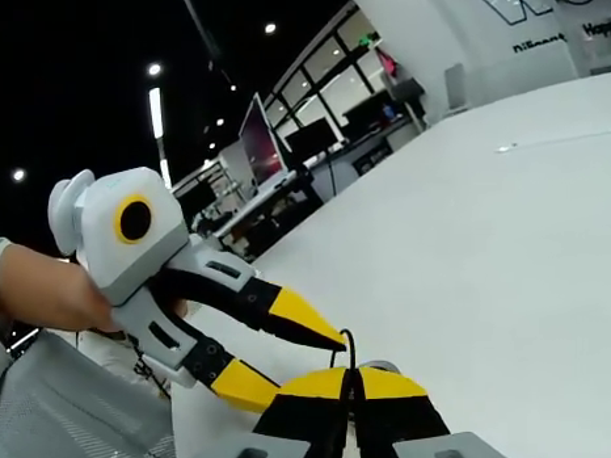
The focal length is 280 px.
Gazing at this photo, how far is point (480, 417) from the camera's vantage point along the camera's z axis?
8.8cm

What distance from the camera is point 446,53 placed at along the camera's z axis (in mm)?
1693

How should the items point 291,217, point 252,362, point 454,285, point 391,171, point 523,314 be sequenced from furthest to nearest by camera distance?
point 291,217 → point 391,171 → point 252,362 → point 454,285 → point 523,314

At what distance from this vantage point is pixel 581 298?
9.3 centimetres

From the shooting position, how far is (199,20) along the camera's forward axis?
464 millimetres

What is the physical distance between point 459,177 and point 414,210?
0.094m

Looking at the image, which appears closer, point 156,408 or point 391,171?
point 156,408

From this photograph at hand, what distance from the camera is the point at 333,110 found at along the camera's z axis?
163.86 inches

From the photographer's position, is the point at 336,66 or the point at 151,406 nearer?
the point at 151,406

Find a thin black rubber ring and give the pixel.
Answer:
(352, 353)

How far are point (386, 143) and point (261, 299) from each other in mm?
2317

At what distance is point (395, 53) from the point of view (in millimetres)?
2057

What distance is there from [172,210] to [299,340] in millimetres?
111

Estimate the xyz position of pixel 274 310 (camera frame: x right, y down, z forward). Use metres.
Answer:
(-0.018, 0.045, 0.149)

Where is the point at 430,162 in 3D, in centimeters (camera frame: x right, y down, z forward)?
(25.2, -13.8, 51.2)

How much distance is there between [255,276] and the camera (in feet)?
0.564

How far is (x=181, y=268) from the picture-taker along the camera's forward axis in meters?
0.171

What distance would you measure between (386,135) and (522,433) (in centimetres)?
239.5
